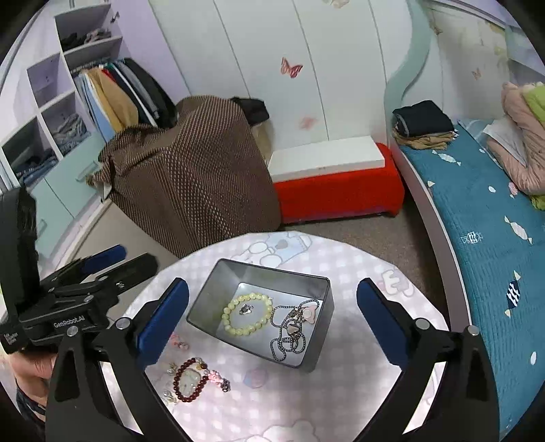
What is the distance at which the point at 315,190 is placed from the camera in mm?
1071

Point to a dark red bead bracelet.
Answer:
(189, 378)

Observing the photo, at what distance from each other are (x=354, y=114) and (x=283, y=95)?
1.398 feet

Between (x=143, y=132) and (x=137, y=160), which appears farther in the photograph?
(x=143, y=132)

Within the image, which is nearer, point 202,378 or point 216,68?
point 202,378

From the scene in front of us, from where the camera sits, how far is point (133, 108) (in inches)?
30.86

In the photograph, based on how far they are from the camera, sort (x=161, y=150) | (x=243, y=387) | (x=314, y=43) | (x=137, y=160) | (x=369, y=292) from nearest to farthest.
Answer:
(x=369, y=292)
(x=243, y=387)
(x=161, y=150)
(x=137, y=160)
(x=314, y=43)

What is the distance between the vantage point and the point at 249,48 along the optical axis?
0.851 meters

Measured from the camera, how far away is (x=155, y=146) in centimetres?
58.4

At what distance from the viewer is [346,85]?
93.3 cm

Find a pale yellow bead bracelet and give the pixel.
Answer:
(248, 314)

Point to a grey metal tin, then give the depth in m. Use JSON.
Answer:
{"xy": [308, 354], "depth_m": 0.156}

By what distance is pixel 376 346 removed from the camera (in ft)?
0.602

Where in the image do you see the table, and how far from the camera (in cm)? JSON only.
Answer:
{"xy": [358, 272], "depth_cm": 25.9}

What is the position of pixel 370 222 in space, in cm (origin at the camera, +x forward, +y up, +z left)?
(115.2, -0.8, -58.0)

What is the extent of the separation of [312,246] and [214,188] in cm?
46.6

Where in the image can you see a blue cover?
(483, 217)

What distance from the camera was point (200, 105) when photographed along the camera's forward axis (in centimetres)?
73.1

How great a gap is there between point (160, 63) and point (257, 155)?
34.73 inches

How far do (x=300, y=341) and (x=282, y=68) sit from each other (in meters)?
1.206

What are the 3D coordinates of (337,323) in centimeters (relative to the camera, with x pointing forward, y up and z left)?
(22.1, -12.2, -7.7)

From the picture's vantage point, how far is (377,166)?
93.6 cm
